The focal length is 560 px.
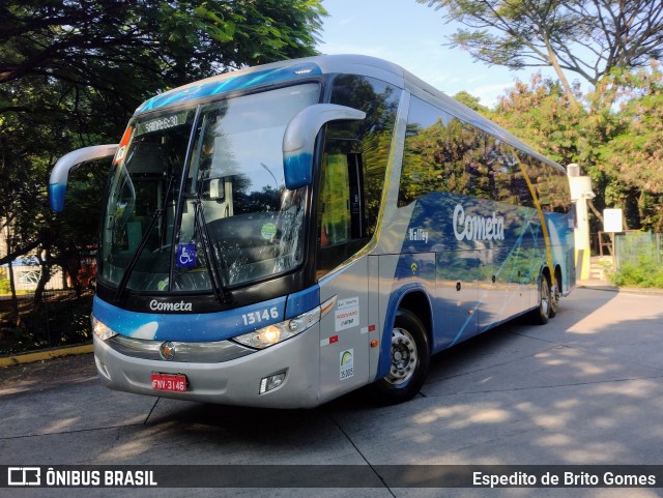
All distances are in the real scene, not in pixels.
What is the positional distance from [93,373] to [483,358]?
5.71 metres

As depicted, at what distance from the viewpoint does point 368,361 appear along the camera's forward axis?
498 cm

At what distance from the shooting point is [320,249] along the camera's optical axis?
4500 millimetres

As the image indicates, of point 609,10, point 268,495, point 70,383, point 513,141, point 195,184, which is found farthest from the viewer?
point 609,10

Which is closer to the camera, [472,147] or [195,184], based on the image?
[195,184]

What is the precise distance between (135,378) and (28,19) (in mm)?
7468

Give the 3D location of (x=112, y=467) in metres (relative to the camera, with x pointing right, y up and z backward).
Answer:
(-1.77, -1.77, -4.48)

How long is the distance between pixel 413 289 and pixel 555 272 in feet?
22.2

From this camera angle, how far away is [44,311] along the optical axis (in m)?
9.91

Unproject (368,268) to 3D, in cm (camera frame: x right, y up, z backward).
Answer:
(33, -18, -505)

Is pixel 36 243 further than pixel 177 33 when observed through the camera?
Yes

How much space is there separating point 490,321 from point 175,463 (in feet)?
16.4

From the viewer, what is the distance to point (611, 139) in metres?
23.3

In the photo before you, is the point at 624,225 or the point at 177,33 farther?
the point at 624,225

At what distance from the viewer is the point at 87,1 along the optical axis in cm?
932

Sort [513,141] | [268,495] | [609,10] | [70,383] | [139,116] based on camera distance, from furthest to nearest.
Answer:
[609,10], [513,141], [70,383], [139,116], [268,495]

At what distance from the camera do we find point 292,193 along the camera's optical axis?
14.6 ft

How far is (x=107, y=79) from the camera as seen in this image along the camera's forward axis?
430 inches

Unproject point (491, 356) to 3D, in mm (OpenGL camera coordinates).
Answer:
(2317, -1560, -8039)

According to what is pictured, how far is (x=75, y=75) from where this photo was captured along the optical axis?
36.8 ft

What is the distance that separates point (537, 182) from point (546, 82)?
17792mm

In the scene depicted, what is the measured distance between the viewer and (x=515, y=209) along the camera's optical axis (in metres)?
9.07

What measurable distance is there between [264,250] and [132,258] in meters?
1.28
